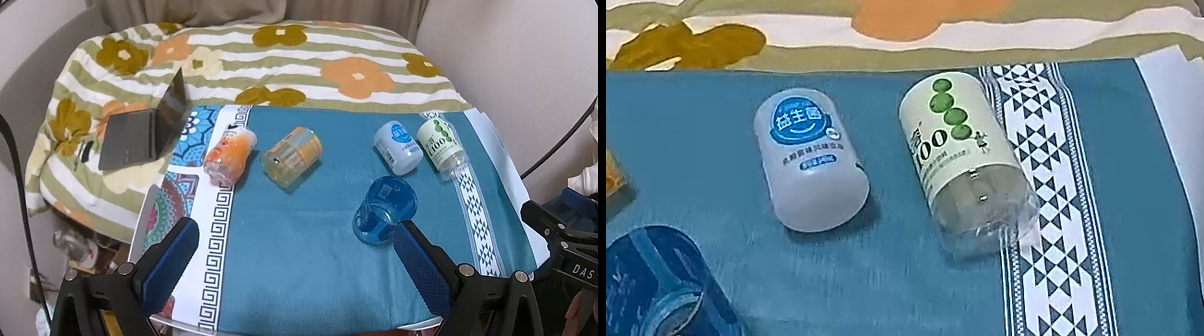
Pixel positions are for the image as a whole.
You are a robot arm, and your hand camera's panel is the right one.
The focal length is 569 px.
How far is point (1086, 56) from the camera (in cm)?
71.4
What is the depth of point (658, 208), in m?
0.37
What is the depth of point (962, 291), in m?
0.34
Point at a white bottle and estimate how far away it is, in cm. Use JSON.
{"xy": [809, 162], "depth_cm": 31.9}
